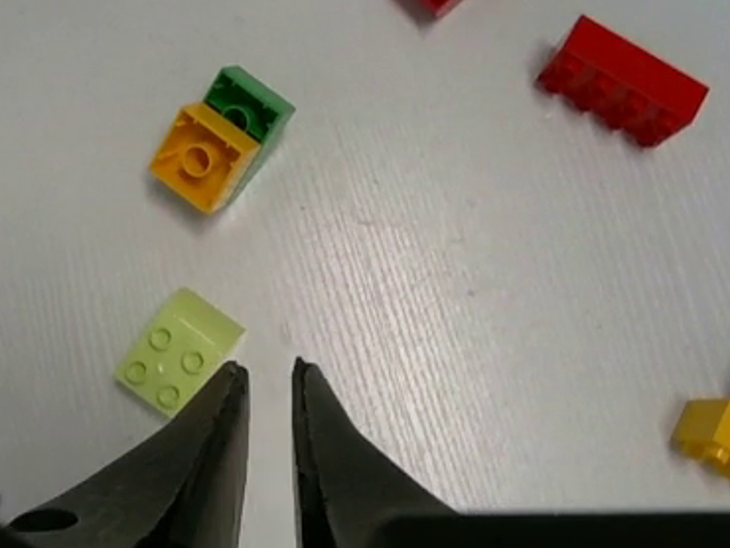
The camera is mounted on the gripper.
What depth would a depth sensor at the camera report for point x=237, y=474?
about 14.3 cm
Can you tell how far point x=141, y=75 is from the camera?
about 34.2 cm
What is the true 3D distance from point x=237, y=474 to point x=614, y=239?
about 25.9 cm
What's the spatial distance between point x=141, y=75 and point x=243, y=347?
about 13.1 cm
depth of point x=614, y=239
about 35.7 cm
